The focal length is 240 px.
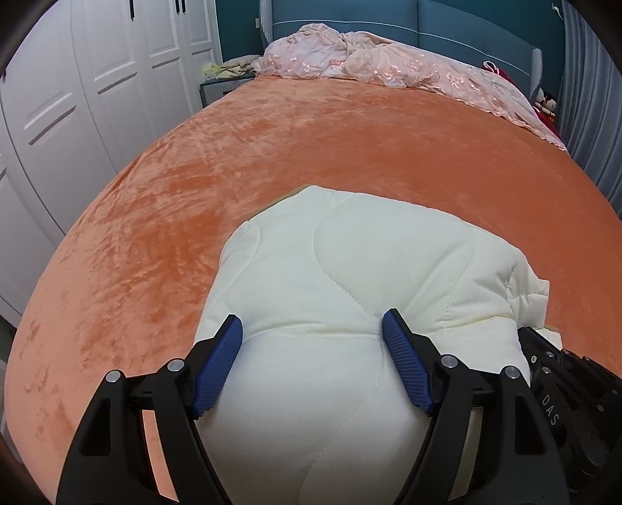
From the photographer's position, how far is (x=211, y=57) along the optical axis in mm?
1231

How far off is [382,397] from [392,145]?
41.9 centimetres

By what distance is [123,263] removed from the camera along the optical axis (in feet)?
0.74

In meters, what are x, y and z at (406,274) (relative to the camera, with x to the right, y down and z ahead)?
(0.055, 0.012, 0.130)

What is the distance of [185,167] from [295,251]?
333 mm

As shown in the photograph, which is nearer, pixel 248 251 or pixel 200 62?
pixel 248 251

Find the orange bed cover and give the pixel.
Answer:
(272, 148)

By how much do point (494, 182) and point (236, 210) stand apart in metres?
0.43

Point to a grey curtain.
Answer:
(595,97)

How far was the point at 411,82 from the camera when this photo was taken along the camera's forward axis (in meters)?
0.78

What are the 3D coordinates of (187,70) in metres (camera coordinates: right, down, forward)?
(-0.804, -1.187, 1.070)

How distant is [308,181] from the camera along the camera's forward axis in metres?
0.31

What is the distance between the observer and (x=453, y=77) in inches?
30.07

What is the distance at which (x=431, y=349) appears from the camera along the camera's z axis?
82mm

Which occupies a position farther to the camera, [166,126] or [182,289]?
[166,126]

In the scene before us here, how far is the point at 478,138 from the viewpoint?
1.528ft

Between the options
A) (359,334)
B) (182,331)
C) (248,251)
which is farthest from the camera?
(182,331)

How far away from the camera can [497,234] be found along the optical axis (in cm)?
24.7

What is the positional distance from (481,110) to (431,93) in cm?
25.5

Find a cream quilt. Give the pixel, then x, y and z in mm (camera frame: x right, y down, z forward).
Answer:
(350, 253), at (24, 0, 142)
